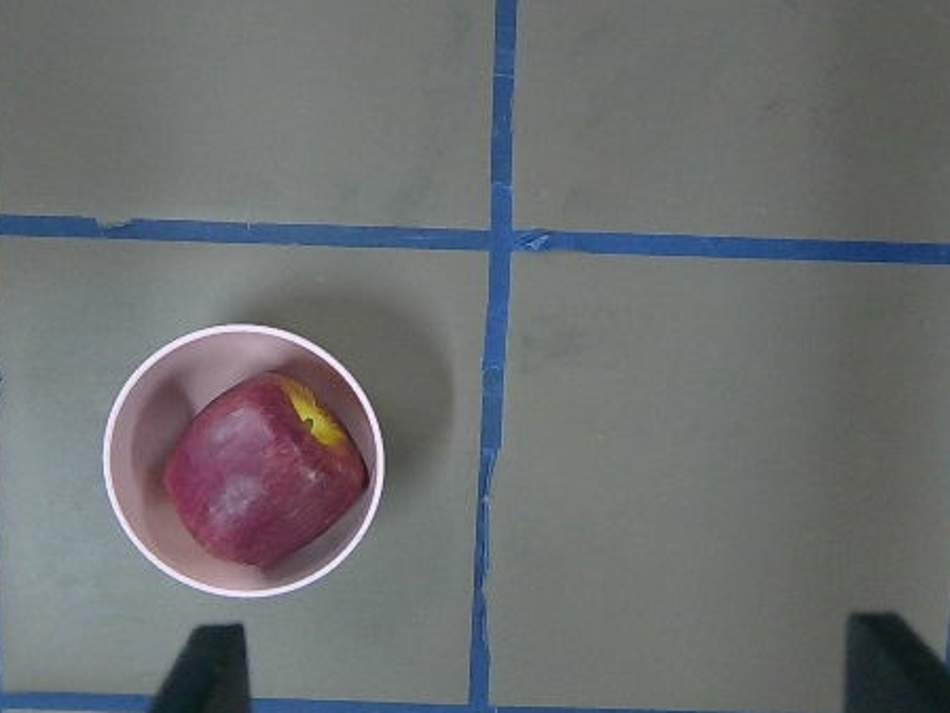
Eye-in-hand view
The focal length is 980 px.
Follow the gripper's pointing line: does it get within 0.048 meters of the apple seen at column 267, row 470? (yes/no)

no

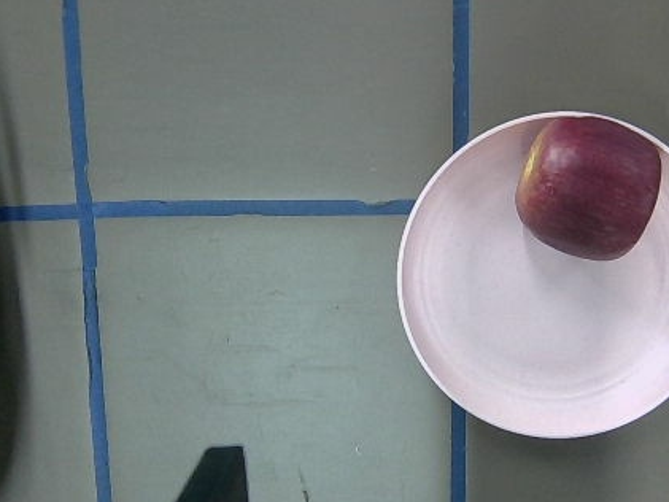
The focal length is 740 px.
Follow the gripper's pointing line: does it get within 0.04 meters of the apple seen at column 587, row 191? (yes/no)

no

